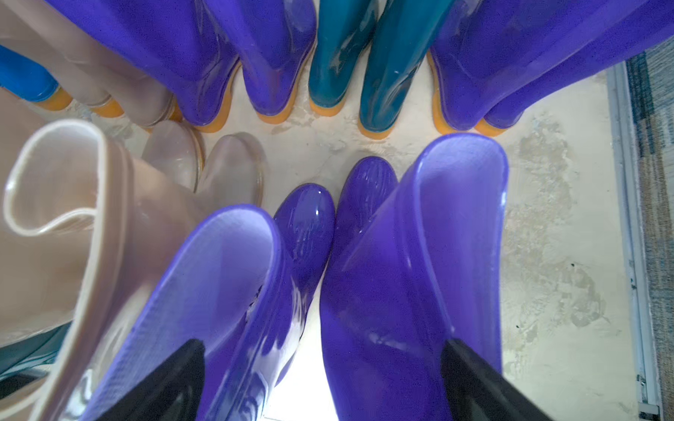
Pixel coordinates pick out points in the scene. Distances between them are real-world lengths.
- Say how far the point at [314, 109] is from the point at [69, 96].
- 405 millimeters
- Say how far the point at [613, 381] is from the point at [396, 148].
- 409 millimeters
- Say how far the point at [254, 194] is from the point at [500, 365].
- 324 millimeters
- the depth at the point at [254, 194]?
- 354 millimeters
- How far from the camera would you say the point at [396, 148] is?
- 411 millimeters
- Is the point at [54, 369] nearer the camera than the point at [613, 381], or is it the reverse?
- The point at [54, 369]
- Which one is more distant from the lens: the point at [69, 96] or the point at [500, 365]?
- The point at [69, 96]
